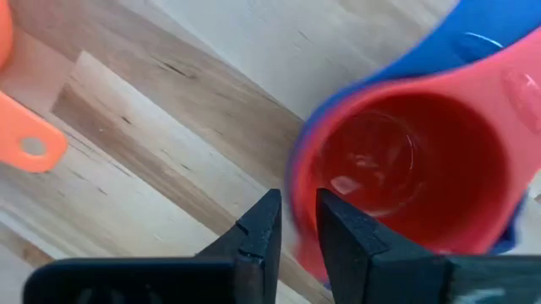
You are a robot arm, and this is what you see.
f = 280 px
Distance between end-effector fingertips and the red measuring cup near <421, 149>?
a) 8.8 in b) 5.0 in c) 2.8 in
c
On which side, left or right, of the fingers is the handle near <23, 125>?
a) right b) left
b
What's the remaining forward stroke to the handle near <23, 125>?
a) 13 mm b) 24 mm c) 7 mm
b
